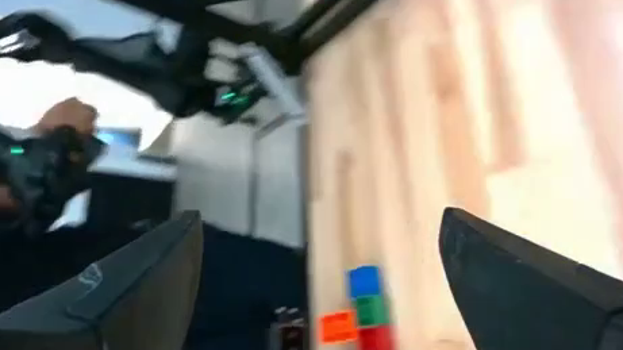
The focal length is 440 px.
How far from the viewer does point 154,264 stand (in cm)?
7.4

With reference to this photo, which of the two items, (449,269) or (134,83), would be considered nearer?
(449,269)

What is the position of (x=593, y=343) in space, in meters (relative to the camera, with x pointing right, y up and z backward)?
(0.040, -0.024, -0.065)

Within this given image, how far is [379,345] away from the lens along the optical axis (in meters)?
0.457

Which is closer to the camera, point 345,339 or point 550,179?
point 550,179

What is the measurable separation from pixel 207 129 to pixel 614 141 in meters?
3.357

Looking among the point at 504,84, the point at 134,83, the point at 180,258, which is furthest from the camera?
the point at 134,83

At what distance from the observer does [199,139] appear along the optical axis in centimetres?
360.9

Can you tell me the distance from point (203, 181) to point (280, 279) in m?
2.827

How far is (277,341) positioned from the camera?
0.545m

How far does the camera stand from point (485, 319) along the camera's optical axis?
3.57 inches

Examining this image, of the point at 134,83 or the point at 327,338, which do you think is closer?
the point at 327,338

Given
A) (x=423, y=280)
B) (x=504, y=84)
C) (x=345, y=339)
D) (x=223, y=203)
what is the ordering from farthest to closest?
(x=223, y=203) → (x=345, y=339) → (x=423, y=280) → (x=504, y=84)

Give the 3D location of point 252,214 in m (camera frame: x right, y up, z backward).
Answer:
(-0.360, -0.233, -2.643)

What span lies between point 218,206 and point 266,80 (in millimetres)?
2474

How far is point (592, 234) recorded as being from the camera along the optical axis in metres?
0.332

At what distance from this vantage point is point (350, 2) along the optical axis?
61.0 centimetres

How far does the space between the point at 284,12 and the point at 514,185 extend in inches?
19.41

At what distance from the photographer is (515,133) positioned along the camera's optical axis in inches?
15.55

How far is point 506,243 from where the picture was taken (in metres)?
0.088

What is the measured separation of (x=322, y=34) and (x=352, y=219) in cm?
29.5

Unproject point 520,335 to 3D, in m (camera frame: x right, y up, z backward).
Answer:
(0.037, -0.028, -0.080)

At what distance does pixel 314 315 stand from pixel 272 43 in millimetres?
403
